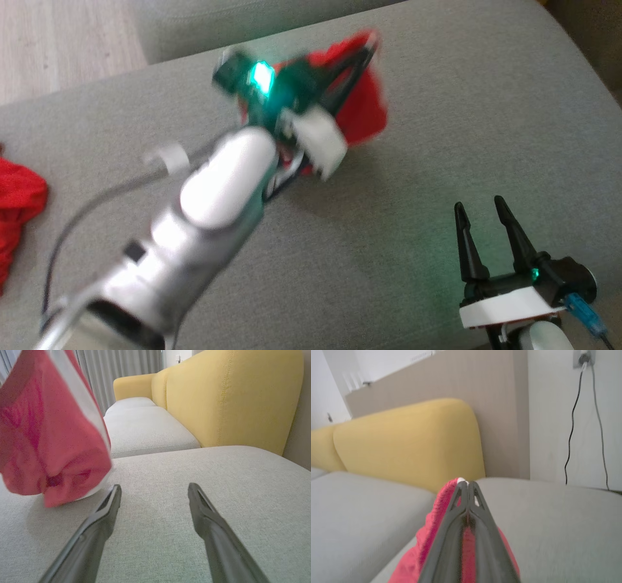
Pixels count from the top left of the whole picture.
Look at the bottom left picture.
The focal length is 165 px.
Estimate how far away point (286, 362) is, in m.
0.496
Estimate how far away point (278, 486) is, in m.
0.293
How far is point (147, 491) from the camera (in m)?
0.300
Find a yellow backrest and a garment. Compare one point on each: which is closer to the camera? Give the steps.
Yellow backrest: at (239, 392), depth ≈ 52.9 cm
Garment: at (48, 442), depth ≈ 20.2 cm
Comparison: 20.2 < 52.9
Closer to the camera: garment
